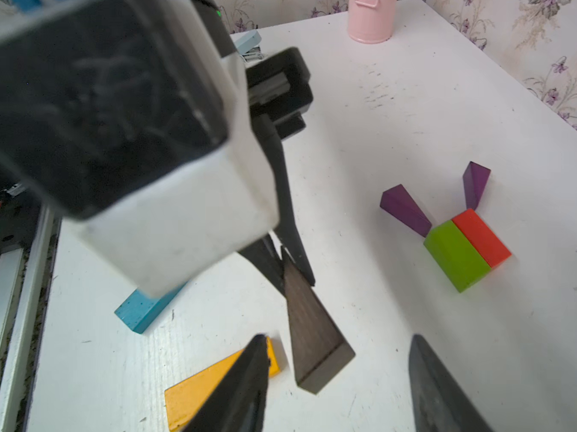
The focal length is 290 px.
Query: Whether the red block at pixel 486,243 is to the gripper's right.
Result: Yes.
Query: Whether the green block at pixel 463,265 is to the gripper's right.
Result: Yes.
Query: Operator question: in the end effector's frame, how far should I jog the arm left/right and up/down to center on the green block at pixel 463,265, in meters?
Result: Right: 0.129 m and down: 0.104 m.
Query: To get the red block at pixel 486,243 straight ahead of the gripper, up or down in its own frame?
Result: Down.
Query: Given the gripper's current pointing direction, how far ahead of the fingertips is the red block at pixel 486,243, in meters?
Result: 0.181 m.
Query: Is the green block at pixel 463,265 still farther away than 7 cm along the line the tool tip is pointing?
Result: Yes.
